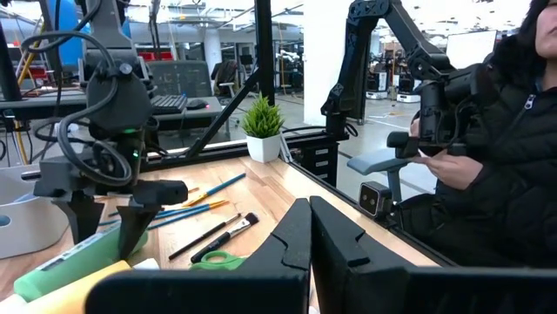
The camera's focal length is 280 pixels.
Camera distance of pixel <294, 27>?
A) 744.6 cm
B) 400.4 cm
C) 1384.4 cm
-> B
What's the range from the camera to pixel <190, 28>?
A) 90.5 cm
B) 357.9 cm
C) 180.0 cm
-> B
Can you tell how far pixel <147, 16> is from the camera?
A) 309.3 cm
B) 188.5 cm
-> A
What's the z-distance of pixel <50, 228> from the camera?
A) 40.7 cm
B) 69.9 cm
C) 23.7 cm
D) 119.9 cm
-> A
For this image, is pixel <293, 194> less than 100 cm away from the camera?
A) No
B) Yes
-> B
How much distance separates the camera from pixel <209, 195>?
A) 56.3 cm
B) 552.5 cm
C) 120.6 cm
D) 258.1 cm
-> A
